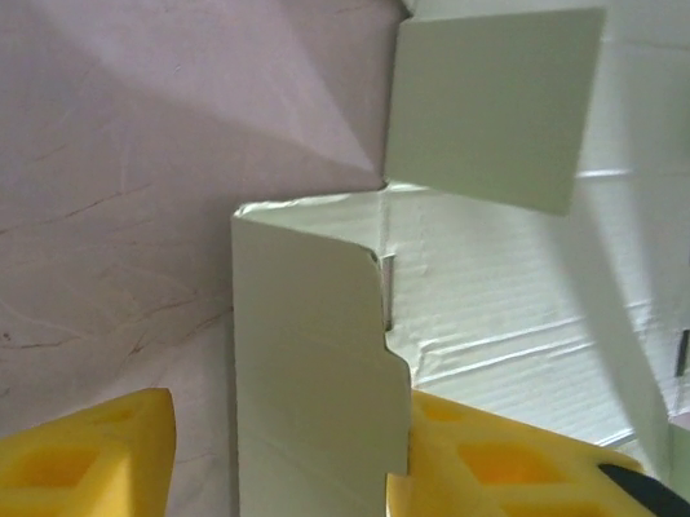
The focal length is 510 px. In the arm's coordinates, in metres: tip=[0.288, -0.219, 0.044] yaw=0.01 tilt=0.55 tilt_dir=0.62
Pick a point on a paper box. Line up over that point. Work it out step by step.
Paper box: at (481, 303)
Going straight down, the gripper lands at: (260, 400)
Gap right in the image ~ 0.080 m
Gap up in the image ~ 0.003 m
Image right, in the arm's axes = (cos(yaw), sin(yaw)) = (cos(0.01), sin(0.01)) = (1.000, 0.010)
Image up, in the arm's axes = (-sin(yaw), cos(yaw)) = (-0.010, 1.000)
Move = gap right * image right + gap up * image up = 0.080 * (1.000, 0.010) + 0.003 * (-0.010, 1.000) = (0.080, 0.004) m
Goal = tip + move = (0.288, -0.219) + (0.080, 0.004) = (0.368, -0.215) m
Length of the move = sqrt(0.080**2 + 0.004**2) = 0.080 m
Lined up before the move (within 0.02 m)? 0.080 >= 0.02, so no
